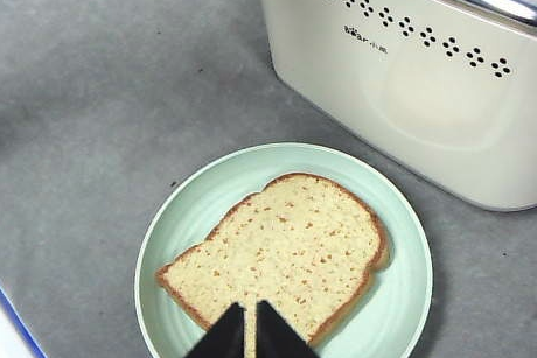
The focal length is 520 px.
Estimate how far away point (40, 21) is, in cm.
56.8
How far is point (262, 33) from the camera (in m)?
0.50
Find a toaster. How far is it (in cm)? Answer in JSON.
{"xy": [450, 34], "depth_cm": 26.5}
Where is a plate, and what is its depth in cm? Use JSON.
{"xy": [367, 350], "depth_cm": 33.9}
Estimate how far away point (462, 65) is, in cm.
27.3
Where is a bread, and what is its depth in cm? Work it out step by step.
Location: (301, 245)
Edge pixels: (233, 208), (333, 326)
Span in the image = sqrt((333 - 233)**2 + (326 - 208)**2) = 155 px
Real span ~ 11.1 cm
Depth = focal length * real span / span in the image = 520 * 11.1 / 155 = 37.2 cm
